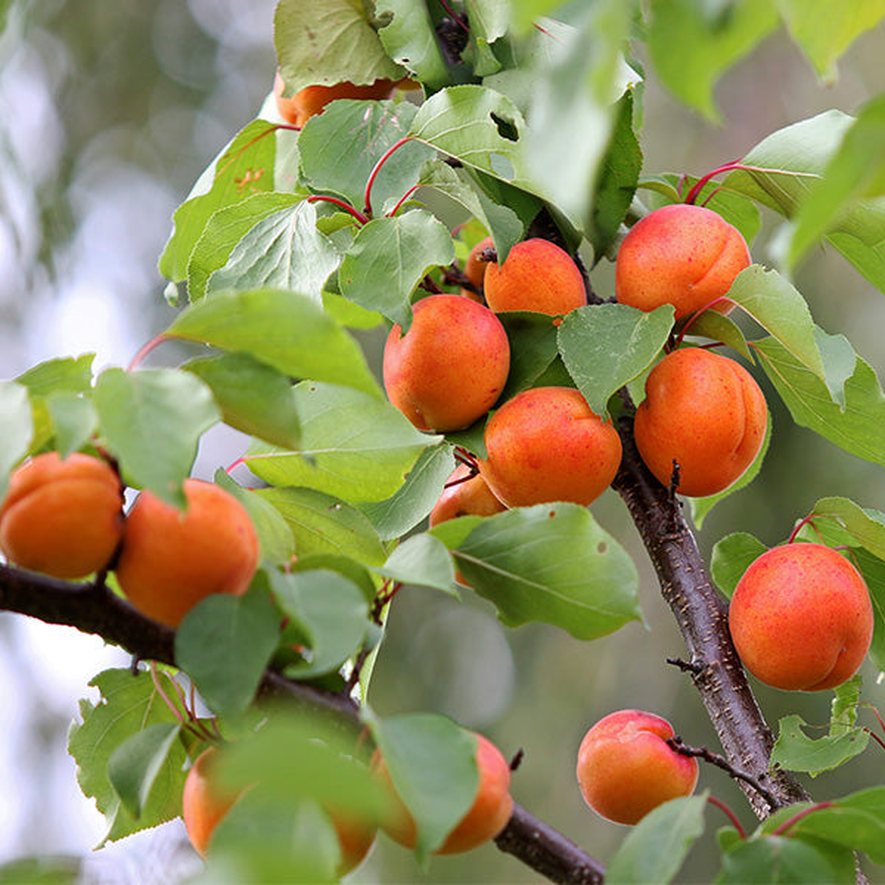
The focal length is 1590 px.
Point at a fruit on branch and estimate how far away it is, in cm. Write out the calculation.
Position in the image: (699, 421)
Edges: (698, 494), (701, 348)
Size in pixels = sqrt((701 - 698)^2 + (494 - 348)^2) = 146 px
Physical size: about 4.8 cm
Distance = focal length * physical size / size in pixels = 1590 * 4.8 / 146 = 52.3 cm
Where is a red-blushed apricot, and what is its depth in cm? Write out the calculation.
Position in the image: (801, 618)
Edges: (786, 545), (816, 691)
Size in pixels = sqrt((816 - 786)^2 + (691 - 545)^2) = 149 px
Physical size: about 4.8 cm
Distance = focal length * physical size / size in pixels = 1590 * 4.8 / 149 = 51.2 cm
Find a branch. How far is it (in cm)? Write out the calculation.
Position in the image: (704, 630)
Edges: (621, 421), (778, 804)
Size in pixels = sqrt((778 - 621)^2 + (804 - 421)^2) = 414 px
Physical size: about 14.0 cm
Distance = focal length * physical size / size in pixels = 1590 * 14.0 / 414 = 53.8 cm
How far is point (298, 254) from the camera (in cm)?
51.4
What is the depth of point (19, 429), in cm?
38.8
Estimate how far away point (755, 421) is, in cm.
52.7
